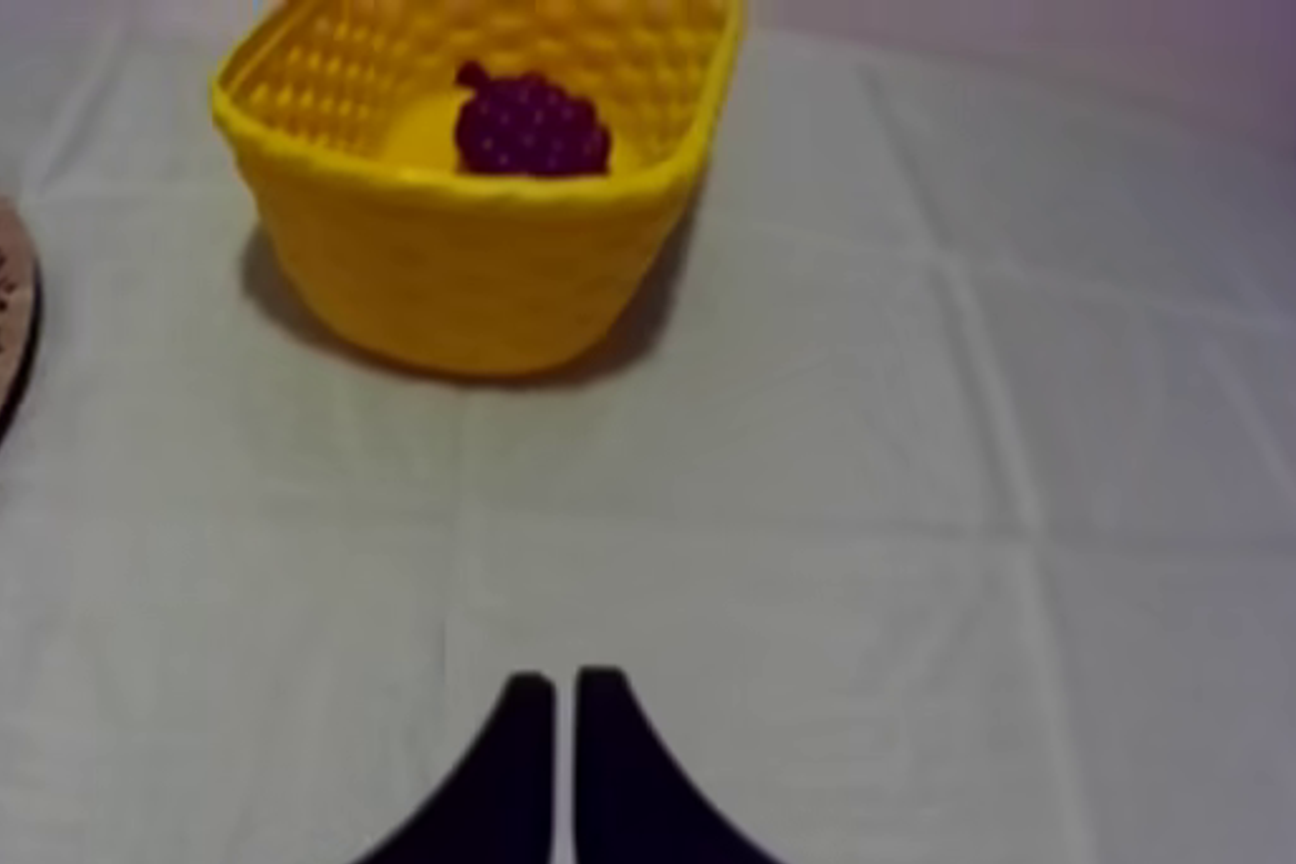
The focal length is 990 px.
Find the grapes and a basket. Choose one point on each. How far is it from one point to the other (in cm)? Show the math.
Grapes: at (534, 122), depth ~ 41.0 cm
Basket: at (461, 266), depth ~ 31.3 cm
Difference across the image ~ 8.8 cm
Depth difference = 41.0 - 31.3 = 9.7 cm
Distance = sqrt(difference across the image**2 + depth difference**2) = sqrt(8.8**2 + 9.7**2) = 13.1 cm
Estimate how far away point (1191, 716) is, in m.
0.315
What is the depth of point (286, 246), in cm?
33.9
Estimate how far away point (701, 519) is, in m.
0.350
